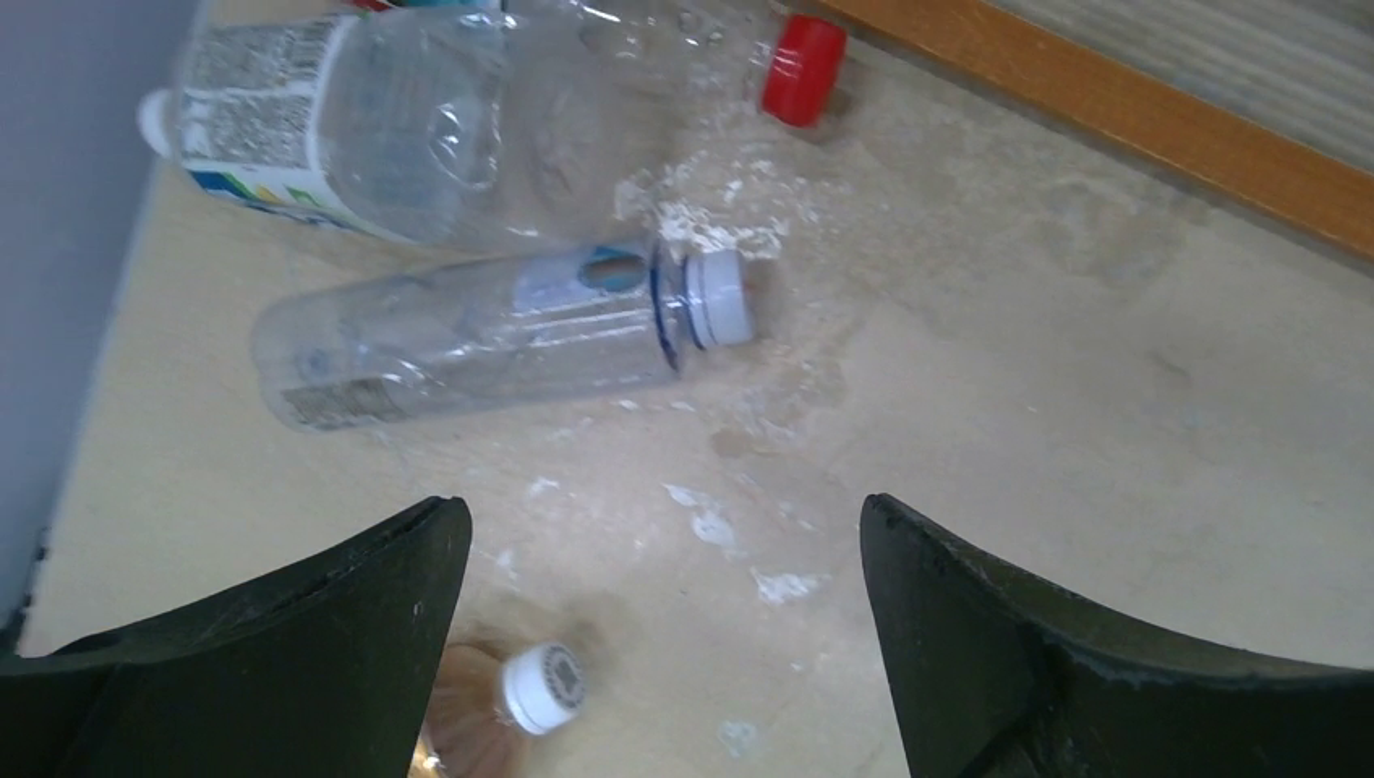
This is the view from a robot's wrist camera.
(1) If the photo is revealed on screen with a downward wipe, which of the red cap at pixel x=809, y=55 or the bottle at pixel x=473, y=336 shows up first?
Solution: The red cap.
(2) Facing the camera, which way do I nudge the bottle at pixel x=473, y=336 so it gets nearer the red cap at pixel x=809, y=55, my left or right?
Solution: Left.
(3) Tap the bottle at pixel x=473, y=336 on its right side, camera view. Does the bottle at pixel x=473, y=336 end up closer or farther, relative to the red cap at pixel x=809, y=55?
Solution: Farther.
